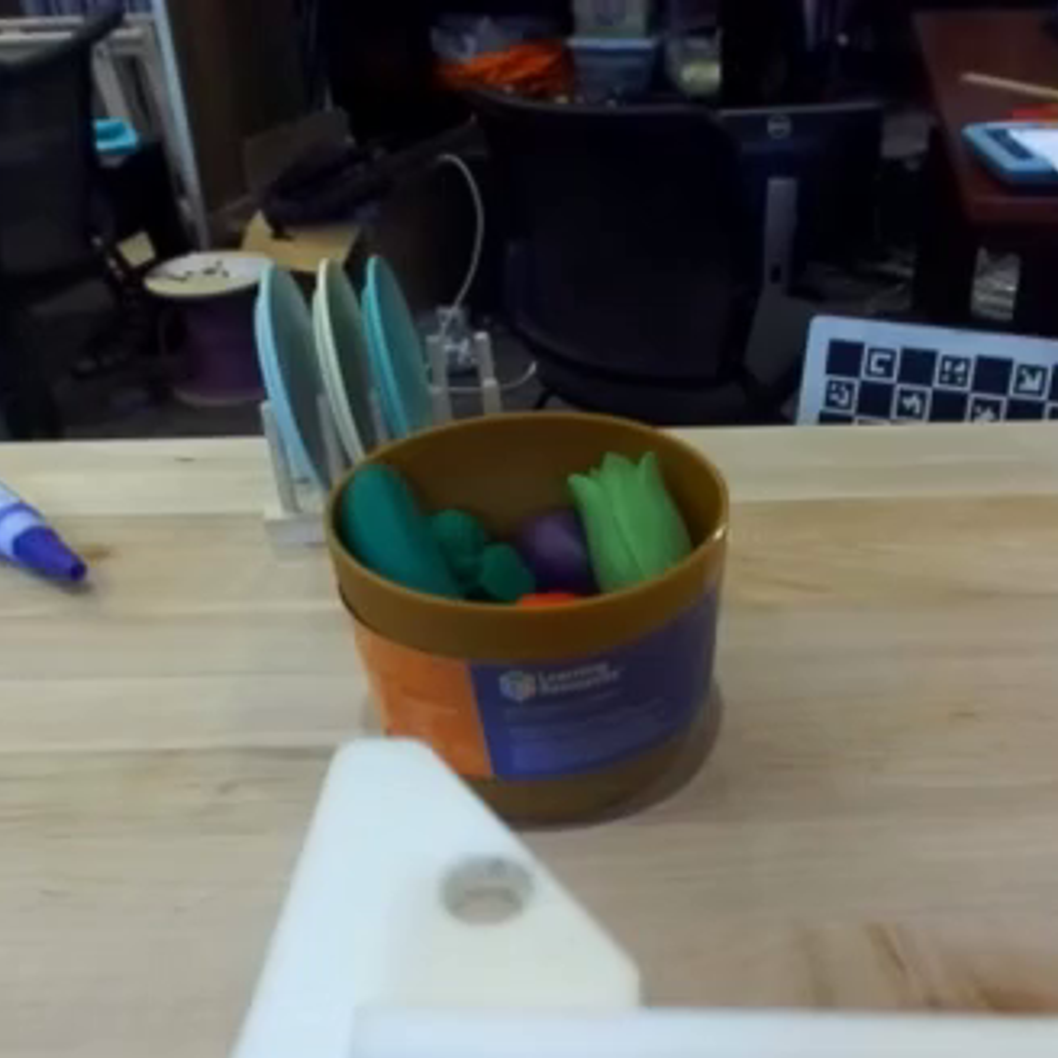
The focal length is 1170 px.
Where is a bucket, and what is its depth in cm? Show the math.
Position in the image: (556, 695)
Edges: (353, 617), (714, 617)
Apparent size = 714 − 353 = 361 px
Actual size ≈ 11.8 cm
Depth = focal length × actual size / apparent size = 1170 × 11.8 / 361 = 38.2 cm
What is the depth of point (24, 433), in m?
1.53
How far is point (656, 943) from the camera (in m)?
0.37
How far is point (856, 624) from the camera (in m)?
0.51
